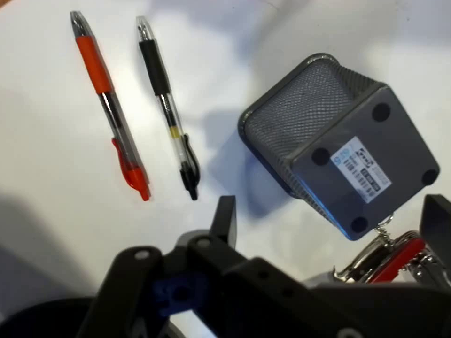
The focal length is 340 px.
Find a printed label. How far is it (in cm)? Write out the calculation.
Position in the image: (352, 158)
Endpoints: (348, 180), (374, 159)
Size in the image = √((374 - 348)² + (180 - 159)²) = 33 px
Physical size ≈ 1.8 cm
Depth = focal length × physical size / size in the image = 340 × 1.8 / 33 = 18.5 cm
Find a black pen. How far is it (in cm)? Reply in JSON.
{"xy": [158, 76], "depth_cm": 24.9}
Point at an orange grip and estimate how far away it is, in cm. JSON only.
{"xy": [93, 62], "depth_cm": 23.5}
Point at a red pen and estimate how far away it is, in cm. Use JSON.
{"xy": [133, 172], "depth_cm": 26.5}
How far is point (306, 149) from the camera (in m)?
0.181
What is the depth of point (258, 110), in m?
0.271
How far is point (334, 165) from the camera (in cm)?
18.5
